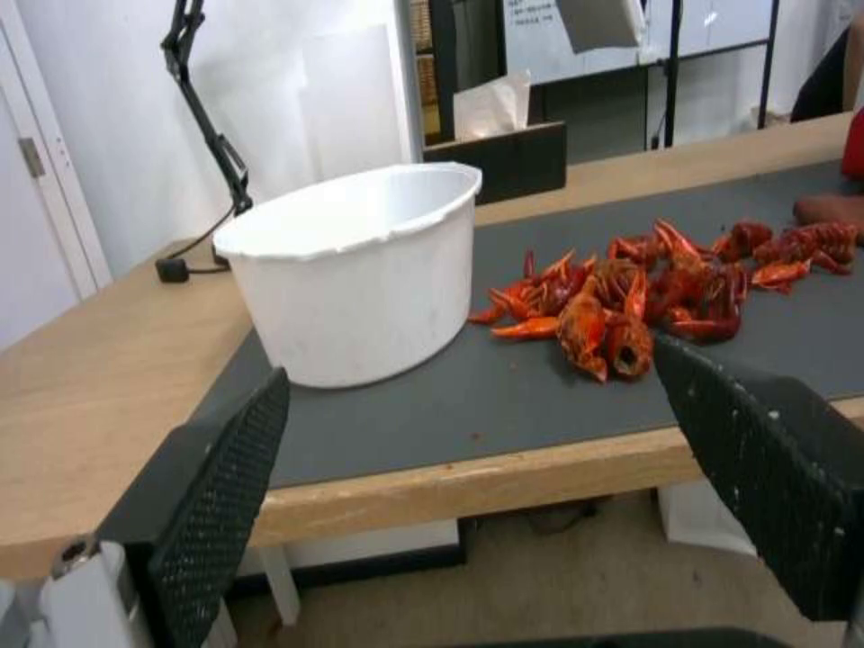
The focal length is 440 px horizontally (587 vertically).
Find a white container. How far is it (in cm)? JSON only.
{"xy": [352, 264], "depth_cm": 30.8}
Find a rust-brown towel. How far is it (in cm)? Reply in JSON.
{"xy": [811, 208], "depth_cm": 44.3}
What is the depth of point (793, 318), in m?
0.318
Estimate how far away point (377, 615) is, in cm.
107.5
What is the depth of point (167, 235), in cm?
89.9
